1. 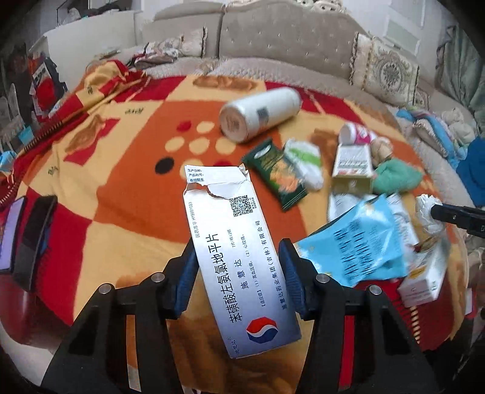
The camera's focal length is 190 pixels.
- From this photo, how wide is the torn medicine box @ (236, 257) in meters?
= 0.043
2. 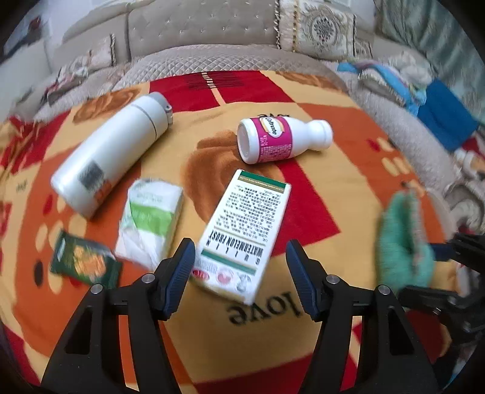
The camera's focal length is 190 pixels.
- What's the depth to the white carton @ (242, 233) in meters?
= 0.132
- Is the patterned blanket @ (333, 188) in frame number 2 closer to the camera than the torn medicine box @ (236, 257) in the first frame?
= No
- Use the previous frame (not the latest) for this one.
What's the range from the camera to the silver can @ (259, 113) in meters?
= 0.246
